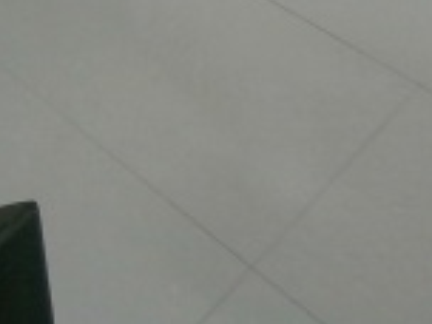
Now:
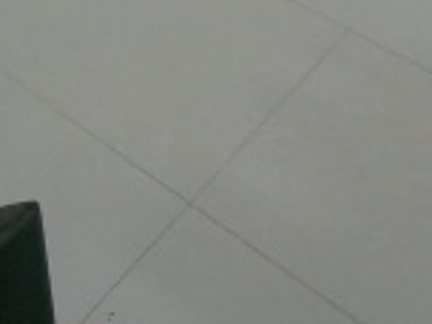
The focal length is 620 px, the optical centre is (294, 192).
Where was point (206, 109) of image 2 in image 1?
[269, 164]
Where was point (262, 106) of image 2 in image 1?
[328, 163]
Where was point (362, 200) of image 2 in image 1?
out of view
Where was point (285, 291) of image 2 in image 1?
out of view
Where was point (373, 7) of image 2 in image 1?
out of view
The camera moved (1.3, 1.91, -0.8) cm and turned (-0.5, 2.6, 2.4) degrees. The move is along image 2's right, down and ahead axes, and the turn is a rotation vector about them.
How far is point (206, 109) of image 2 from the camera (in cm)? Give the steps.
Same point in image 1: (269, 164)
Lens distortion: small
Corrected for the turn = (269, 164) rotated by (0.5, -2.6, -2.4) degrees = (239, 160)
Disparity in y = 160 - 109 = 51 px
Pixels from centre = 160 - 192 = -32 px
Depth = (focal length · move down - pixels from centre · move ahead) / disparity = (620 · 1.91 - (-32) · (-0.8)) / 51 = (1184.2 - 25.6) / 51 = 1158.6 / 51 = 22.7 cm
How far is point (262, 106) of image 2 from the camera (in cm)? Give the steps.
Same point in image 1: (328, 163)
Lens distortion: small
Corrected for the turn = (328, 163) rotated by (0.5, -2.6, -2.4) degrees = (298, 157)
Disparity in y = 157 - 106 = 51 px
Pixels from centre = 157 - 192 = -35 px
Depth = (focal length · move down - pixels from centre · move ahead) / disparity = (620 · 1.91 - (-35) · (-0.8)) / 51 = (1184.2 - 28) / 51 = 1156.2 / 51 = 22.7 cm
